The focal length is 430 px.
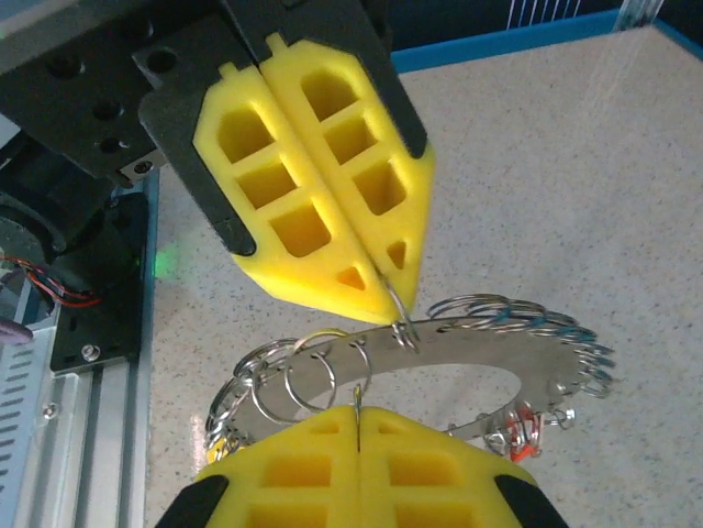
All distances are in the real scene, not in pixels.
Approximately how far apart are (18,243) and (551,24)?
739mm

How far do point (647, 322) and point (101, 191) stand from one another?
0.446m

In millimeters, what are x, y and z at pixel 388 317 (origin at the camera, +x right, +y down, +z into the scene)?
(8, 11, 96)

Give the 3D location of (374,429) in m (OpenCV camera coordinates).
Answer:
(0.004, 0.029, 0.078)

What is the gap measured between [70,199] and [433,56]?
0.504m

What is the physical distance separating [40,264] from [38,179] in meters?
0.075

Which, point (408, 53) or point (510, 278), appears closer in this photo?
point (510, 278)

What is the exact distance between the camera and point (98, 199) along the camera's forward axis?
1.074 ft

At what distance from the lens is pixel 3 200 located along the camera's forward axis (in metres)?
0.280

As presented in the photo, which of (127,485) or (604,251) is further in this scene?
(604,251)

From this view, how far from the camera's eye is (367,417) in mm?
82

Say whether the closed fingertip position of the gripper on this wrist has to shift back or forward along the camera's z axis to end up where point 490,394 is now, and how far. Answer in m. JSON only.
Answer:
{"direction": "forward", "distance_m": 0.230}

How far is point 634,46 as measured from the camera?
1.937ft

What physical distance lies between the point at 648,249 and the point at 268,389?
0.400 m

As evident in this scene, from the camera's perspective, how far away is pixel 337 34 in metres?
0.089

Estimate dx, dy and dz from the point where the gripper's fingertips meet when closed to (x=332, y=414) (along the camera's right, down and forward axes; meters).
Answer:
(-0.005, -0.006, -0.009)

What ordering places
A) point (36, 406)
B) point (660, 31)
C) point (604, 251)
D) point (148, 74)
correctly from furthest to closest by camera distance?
point (660, 31) → point (604, 251) → point (36, 406) → point (148, 74)

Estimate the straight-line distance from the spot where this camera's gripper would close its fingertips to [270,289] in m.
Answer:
0.036

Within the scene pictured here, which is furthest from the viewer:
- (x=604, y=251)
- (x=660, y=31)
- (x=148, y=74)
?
(x=660, y=31)

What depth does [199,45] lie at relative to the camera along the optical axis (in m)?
0.088

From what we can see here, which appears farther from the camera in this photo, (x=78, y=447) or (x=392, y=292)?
(x=78, y=447)

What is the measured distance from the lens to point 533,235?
0.408 m

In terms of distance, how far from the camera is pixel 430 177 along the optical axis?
9.5cm

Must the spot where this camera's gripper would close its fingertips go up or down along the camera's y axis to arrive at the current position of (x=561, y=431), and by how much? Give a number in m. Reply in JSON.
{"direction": "down", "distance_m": 0.082}

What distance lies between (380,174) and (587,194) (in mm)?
415

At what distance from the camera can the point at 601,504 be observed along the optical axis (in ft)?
0.905

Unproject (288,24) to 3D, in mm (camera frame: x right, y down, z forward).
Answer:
(-13, -50, 88)
